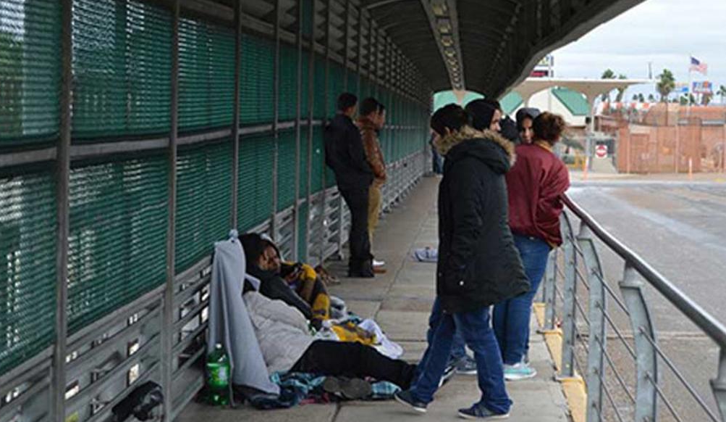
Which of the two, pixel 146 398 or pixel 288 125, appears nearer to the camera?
pixel 146 398

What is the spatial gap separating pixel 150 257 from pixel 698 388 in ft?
13.9

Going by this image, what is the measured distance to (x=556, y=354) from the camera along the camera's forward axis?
795 cm

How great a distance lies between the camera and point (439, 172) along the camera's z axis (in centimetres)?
3386

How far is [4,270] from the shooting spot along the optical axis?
3.60 m

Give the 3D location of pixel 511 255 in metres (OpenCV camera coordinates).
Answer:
(0.77, 0.23, 6.08)

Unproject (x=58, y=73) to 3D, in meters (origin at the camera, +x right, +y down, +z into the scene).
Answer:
(-1.03, -0.46, 3.99)

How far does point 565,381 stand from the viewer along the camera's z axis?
714 cm

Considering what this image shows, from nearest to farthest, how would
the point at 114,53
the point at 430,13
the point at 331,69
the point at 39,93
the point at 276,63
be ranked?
the point at 39,93 < the point at 114,53 < the point at 276,63 < the point at 331,69 < the point at 430,13

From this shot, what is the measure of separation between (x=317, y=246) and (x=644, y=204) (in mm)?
16286

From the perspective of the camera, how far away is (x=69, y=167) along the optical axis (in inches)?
164

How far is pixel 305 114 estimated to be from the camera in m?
10.5

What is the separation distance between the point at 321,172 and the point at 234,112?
4732 mm

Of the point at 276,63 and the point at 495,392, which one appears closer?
the point at 495,392

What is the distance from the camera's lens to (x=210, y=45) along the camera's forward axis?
6.40 metres

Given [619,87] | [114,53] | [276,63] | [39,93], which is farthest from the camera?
[619,87]

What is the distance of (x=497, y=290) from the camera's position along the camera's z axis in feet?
19.4

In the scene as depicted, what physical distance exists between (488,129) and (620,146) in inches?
1725

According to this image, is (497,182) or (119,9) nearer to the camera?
(119,9)

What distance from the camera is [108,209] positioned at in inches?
184

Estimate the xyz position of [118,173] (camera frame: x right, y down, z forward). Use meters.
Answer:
(-0.99, -0.15, 4.77)

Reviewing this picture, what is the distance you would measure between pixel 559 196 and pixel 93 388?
3.56 metres

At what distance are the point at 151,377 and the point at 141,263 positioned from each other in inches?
22.7
